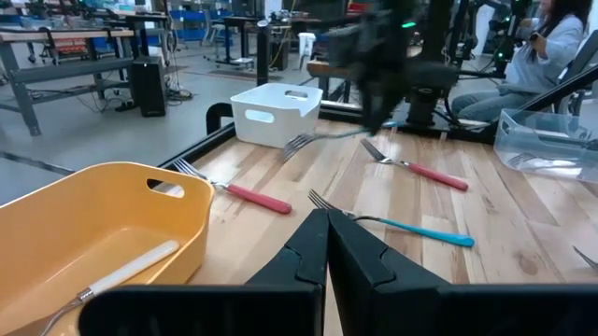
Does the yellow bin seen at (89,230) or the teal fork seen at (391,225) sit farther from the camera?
teal fork

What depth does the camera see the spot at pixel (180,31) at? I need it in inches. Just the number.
190.0

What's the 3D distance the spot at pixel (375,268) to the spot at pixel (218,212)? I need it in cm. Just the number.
33.9

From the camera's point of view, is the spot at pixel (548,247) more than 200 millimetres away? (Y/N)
Y.

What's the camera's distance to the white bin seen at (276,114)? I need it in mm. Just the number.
535

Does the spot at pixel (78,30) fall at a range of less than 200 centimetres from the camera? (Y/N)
N.

